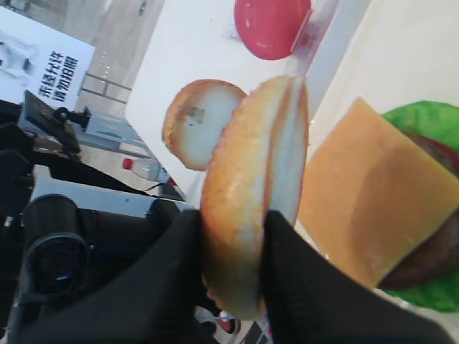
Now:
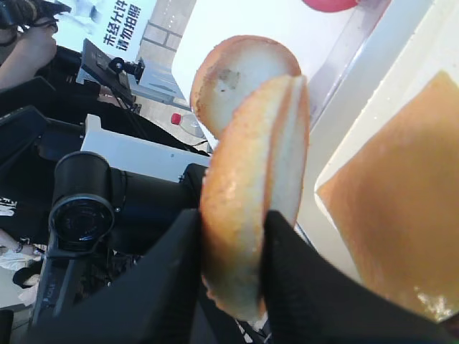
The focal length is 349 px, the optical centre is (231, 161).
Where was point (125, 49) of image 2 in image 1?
[62, 99]
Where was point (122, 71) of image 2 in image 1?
[67, 120]
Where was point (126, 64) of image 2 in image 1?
[71, 113]
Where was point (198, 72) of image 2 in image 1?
[169, 110]
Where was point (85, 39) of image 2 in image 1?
[26, 91]
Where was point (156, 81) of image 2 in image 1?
[103, 128]
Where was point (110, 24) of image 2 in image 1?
[45, 75]
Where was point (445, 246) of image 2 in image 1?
[377, 215]
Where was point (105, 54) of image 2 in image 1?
[47, 105]
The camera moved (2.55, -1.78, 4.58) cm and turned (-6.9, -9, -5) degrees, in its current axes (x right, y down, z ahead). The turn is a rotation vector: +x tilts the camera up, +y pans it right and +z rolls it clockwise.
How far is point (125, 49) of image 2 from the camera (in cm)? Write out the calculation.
In image 1: (62, 99)
Lens distortion: small
Without the rotation = (62, 99) rotated by (6.9, 9, 5) degrees = (129, 48)
Disparity in x = 129 - 125 = 4 px, too small to triangulate
Estimated depth ~ 300.4 cm
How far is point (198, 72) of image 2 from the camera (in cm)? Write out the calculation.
In image 1: (169, 110)
Lens distortion: small
Without the rotation = (169, 110) rotated by (6.9, 9, 5) degrees = (230, 64)
Disparity in x = 230 - 198 = 32 px
Pixels from centre = 230 - 231 = -1 px
Depth = (focal length * move right - pixels from centre * move ahead) / disparity = (349 * 2.55 - (-1) * 4.58) / 32 = (889.95 - (-4.58)) / 32 = 894.53 / 32 = 28.0 cm
